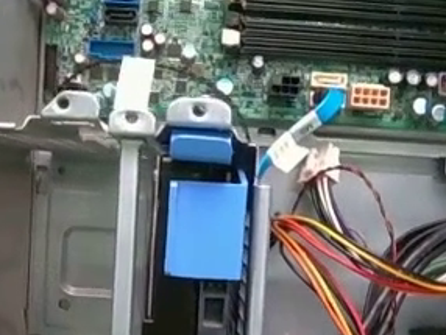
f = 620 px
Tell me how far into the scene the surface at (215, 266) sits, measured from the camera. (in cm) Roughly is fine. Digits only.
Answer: 17
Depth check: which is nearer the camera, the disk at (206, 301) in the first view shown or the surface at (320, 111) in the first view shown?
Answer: disk at (206, 301) in the first view shown
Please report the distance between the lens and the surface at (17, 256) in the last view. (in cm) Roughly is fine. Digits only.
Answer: 29
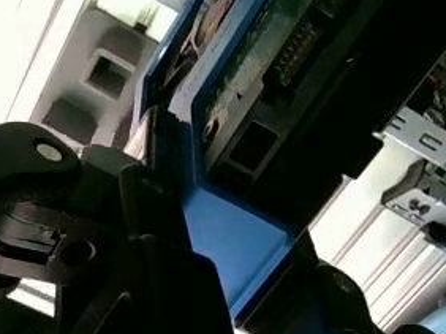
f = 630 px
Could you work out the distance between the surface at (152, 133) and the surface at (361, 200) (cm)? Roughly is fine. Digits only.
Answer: 40
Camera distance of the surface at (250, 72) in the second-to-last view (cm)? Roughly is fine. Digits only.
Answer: 31
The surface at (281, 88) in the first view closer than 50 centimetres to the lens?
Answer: yep
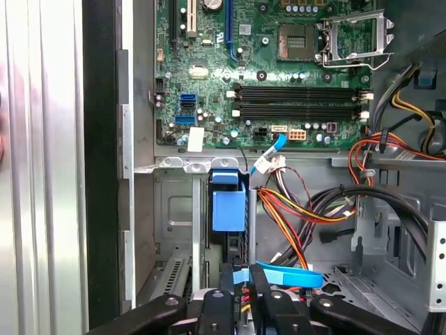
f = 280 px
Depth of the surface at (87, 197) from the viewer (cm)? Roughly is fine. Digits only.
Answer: 16
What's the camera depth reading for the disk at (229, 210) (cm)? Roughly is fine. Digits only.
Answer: 18
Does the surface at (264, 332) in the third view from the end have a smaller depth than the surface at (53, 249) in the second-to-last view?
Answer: nope
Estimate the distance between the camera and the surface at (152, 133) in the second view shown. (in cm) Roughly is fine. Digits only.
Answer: 15
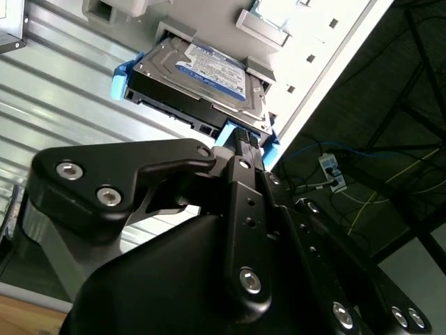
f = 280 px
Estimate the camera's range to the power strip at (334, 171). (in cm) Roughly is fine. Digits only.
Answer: 134
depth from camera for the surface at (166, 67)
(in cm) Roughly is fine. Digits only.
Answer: 19
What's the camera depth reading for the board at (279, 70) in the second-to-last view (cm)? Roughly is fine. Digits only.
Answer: 31
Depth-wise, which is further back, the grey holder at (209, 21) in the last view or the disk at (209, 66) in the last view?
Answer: grey holder
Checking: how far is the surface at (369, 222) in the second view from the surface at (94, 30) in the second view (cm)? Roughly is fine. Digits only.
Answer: 27
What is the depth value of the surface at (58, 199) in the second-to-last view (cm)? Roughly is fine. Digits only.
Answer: 34
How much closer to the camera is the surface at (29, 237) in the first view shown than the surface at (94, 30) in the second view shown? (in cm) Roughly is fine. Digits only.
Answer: 15
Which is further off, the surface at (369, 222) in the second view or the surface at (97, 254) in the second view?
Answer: surface at (369, 222) in the second view
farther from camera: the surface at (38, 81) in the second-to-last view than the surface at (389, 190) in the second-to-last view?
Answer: yep
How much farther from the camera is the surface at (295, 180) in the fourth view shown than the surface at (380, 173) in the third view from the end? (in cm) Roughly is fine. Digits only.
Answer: 89
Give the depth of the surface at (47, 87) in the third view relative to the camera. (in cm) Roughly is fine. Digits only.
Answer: 33
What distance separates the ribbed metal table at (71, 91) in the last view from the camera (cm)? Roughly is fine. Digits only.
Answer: 34
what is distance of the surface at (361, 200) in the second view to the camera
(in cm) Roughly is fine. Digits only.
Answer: 53
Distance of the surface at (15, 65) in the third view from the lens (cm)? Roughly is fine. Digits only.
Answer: 32
